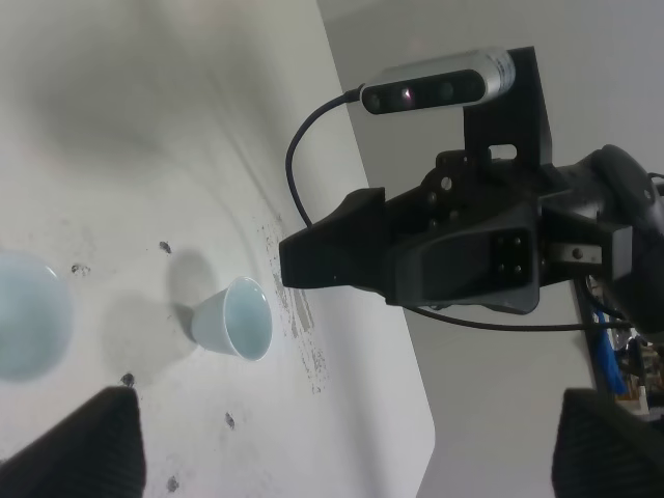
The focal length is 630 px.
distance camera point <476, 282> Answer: 23.9 centimeters
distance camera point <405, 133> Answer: 86.7 centimeters
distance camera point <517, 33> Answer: 79.2 centimeters
